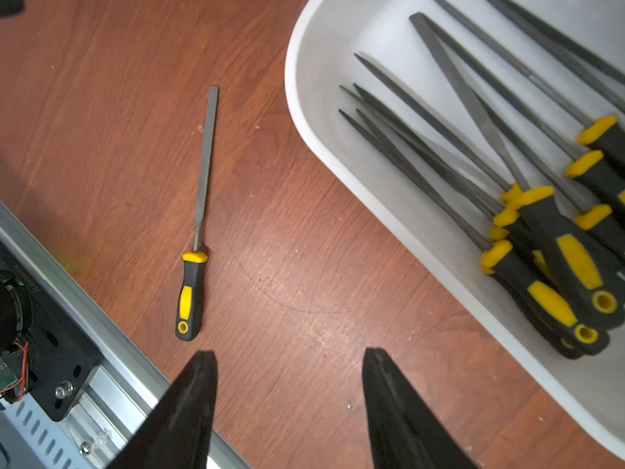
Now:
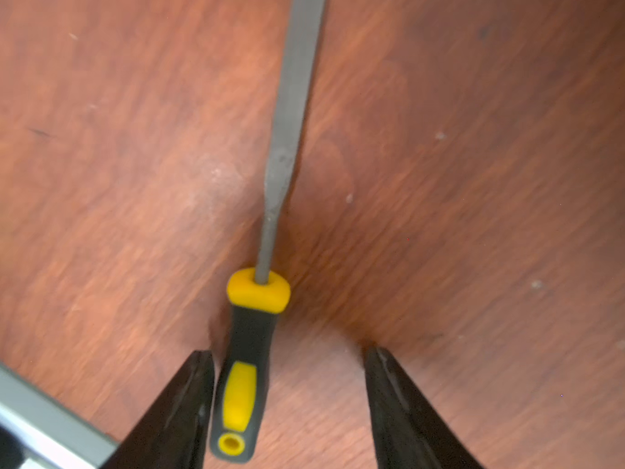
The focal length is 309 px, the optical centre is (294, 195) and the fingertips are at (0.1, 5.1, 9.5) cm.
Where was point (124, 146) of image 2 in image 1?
[154, 207]
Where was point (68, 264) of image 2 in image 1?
[131, 256]
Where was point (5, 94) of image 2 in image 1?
[120, 192]
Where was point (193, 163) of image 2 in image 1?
[176, 211]
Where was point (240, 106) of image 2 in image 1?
[191, 189]
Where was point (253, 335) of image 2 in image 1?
[190, 272]
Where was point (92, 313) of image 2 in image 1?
[137, 277]
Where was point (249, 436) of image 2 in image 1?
[190, 323]
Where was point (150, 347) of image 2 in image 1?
[158, 293]
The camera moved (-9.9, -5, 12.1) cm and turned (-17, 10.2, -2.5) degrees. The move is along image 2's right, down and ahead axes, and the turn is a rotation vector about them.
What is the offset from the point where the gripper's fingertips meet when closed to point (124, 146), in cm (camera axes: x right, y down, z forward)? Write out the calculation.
Match in image 1: (154, 207)
Lens distortion: small
Corrected for the turn = (154, 207) rotated by (17, -10.2, 2.5) degrees = (75, 101)
Parallax in x = 75 - 124 = -49 px
Pixels from centre = 75 - 294 = -219 px
Depth = (focal length · move right - pixels from centre · move ahead) / parallax = (309 · (-9.9) - (-219) · 12.1) / (-49) = (-3059.1 - (-2649.9)) / (-49) = -409.2 / (-49) = 8.4 cm
Right of the camera = (x - centre x) · depth / focal length = (124 - 294) · 8.4 / 309 = -4.6 cm
Down from the camera = (y - centre y) · depth / focal length = (146 - 195) · 8.4 / 309 = -1.3 cm
From the fingertips = (right, down, depth) - fingertips = (-4.6, -1.3, 8.4) - (0.1, 5.1, 9.5) = (-4.7, -6.4, -1.1) cm
Is that point where the fingertips would close? no
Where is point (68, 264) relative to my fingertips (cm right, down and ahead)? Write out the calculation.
Match in image 1: (131, 256)
Lens distortion: small
Corrected for the turn = (131, 256) rotated by (17, -10.2, 2.5) degrees = (54, 156)
Parallax in y = 156 - 264 = -108 px
Pixels from centre = 156 - 195 = -39 px
Depth = (focal length · move down - pixels from centre · move ahead) / parallax = (309 · (-5) - (-39) · 12.1) / (-108) = (-1545 - (-471.9)) / (-108) = -1073.1 / (-108) = 9.9 cm
Right of the camera = (x - centre x) · depth / focal length = (68 - 294) · 9.9 / 309 = -7.2 cm
Down from the camera = (y - centre y) · depth / focal length = (264 - 195) · 9.9 / 309 = 2.2 cm
From the fingertips = (right, down, depth) - fingertips = (-7.2, 2.2, 9.9) - (0.1, 5.1, 9.5) = (-7.3, -2.9, 0.4) cm
Is that point where the fingertips would close? no
